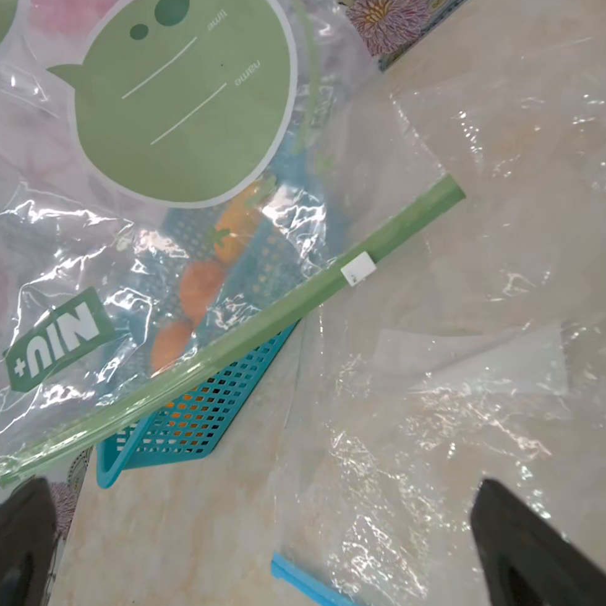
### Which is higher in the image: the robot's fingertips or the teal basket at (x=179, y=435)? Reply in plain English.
The teal basket at (x=179, y=435) is higher in the image.

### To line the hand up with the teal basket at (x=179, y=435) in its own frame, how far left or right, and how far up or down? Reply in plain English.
The alignment correction needed for the teal basket at (x=179, y=435) in the end effector's frame is 3.6 in left and 8.7 in down.

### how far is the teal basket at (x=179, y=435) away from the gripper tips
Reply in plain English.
The separation between the fingertips and the teal basket at (x=179, y=435) measures 13.1 in.

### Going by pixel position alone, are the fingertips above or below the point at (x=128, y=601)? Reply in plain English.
In the photo, the fingertips are above the point at (x=128, y=601).

